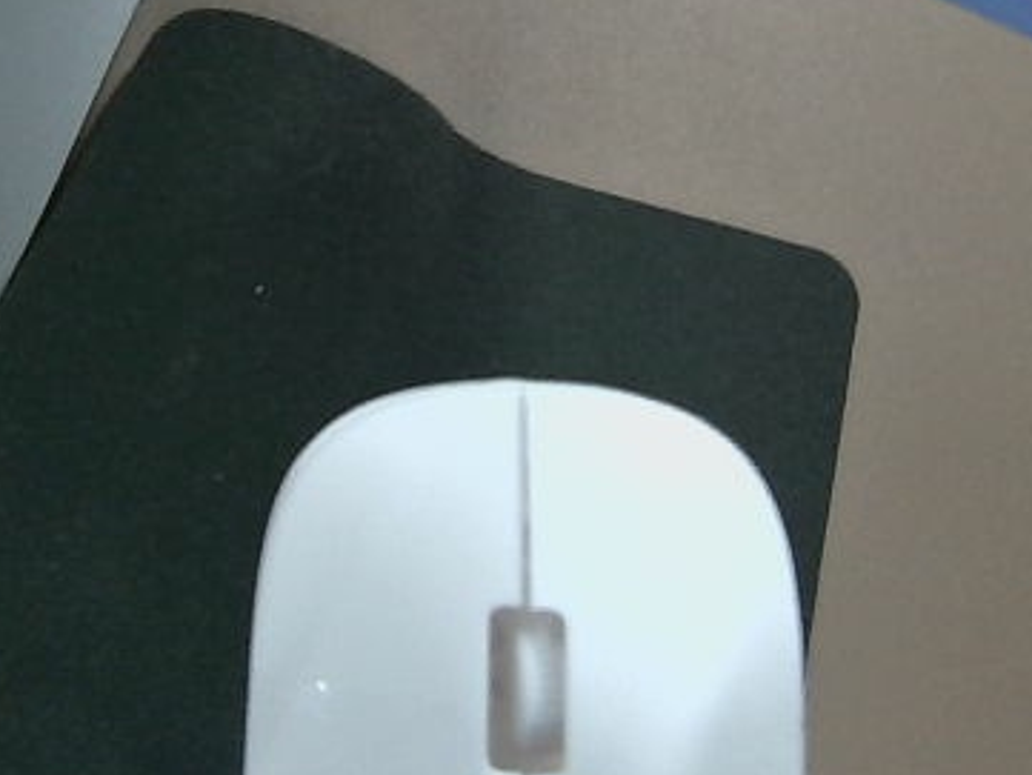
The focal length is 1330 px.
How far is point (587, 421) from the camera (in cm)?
12.6
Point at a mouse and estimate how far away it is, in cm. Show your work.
Position in the image: (587, 561)
Edges: (250, 662), (801, 662)
Apparent span = 801 - 250 = 551 px
Actual span ≈ 5.1 cm
Depth = focal length · actual span / apparent span = 1330 · 5.1 / 551 = 12.3 cm
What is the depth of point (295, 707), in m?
0.121
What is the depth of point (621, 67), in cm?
27.2
